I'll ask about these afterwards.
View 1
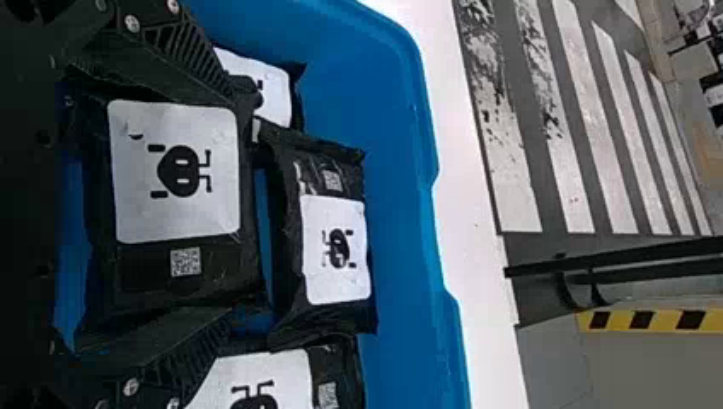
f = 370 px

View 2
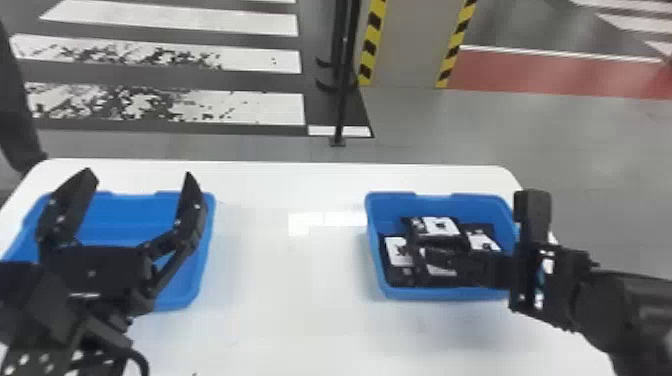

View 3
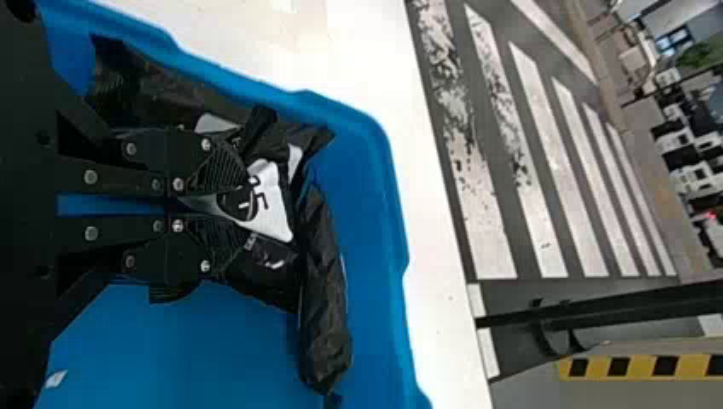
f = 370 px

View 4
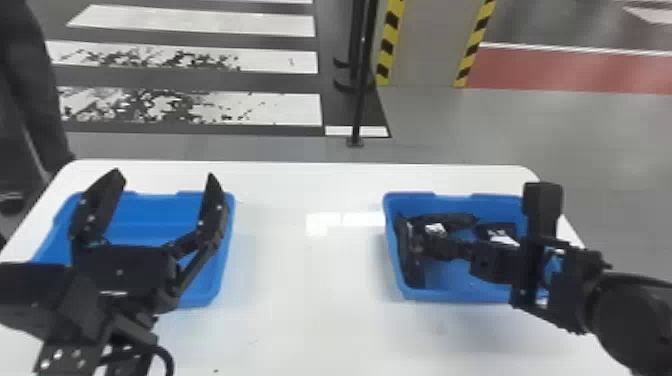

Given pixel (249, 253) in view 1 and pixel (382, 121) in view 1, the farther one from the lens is pixel (382, 121) in view 1.
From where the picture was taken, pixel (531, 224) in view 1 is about 198.1 centimetres away.
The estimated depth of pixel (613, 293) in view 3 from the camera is 303.2 centimetres.
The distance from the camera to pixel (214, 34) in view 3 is 31.3 centimetres.
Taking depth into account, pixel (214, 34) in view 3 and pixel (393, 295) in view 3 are 26.1 centimetres apart.
